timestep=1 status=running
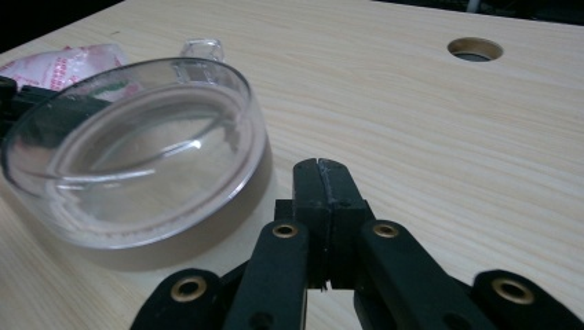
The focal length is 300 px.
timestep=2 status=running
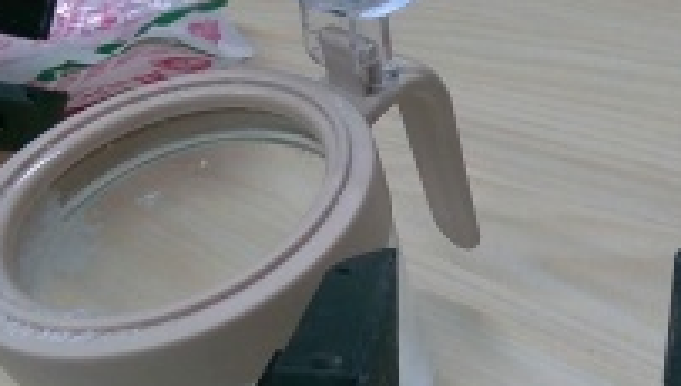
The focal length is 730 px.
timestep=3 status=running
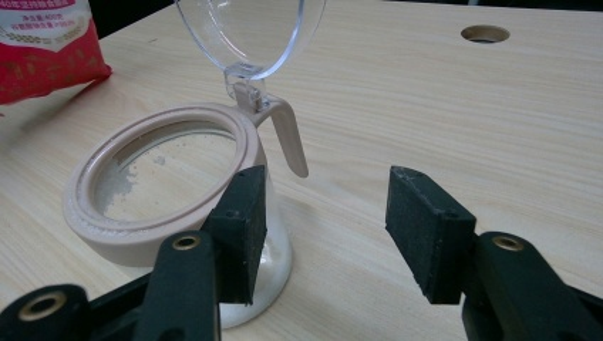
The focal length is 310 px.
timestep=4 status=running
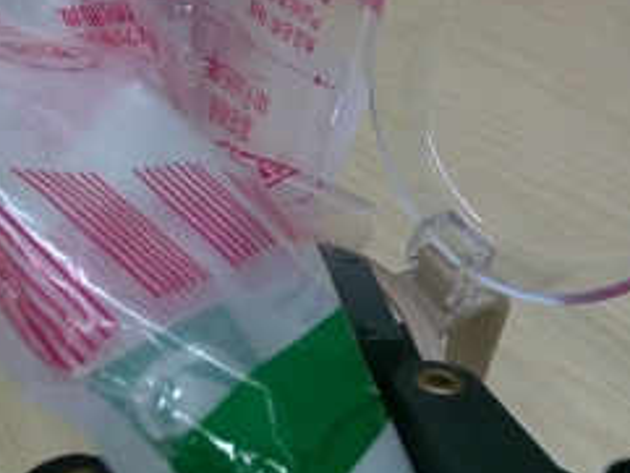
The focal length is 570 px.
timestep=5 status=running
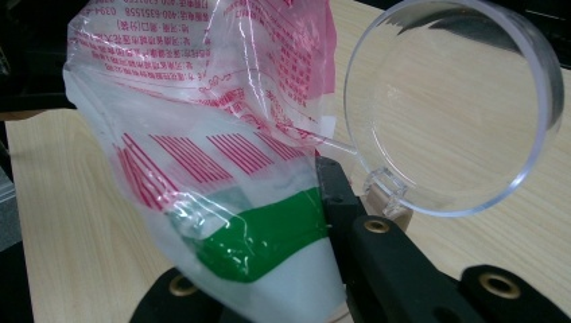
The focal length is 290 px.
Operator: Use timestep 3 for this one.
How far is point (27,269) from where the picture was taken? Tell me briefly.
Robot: I'd estimate 210 mm.
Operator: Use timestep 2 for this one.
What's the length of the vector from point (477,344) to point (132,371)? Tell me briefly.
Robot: My estimate is 120 mm.
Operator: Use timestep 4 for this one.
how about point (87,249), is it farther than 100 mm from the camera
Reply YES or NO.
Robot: NO
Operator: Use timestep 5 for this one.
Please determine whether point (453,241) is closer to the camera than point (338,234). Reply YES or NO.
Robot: NO
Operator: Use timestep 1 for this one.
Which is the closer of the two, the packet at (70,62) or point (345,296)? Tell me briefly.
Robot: Point (345,296) is closer to the camera.
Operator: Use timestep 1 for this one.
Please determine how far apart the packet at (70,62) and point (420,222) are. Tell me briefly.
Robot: That's roughly 300 mm.
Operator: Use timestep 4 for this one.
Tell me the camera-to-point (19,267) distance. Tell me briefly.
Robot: Somewhere near 65 mm.
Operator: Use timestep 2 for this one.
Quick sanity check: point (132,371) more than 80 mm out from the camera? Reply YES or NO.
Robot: YES
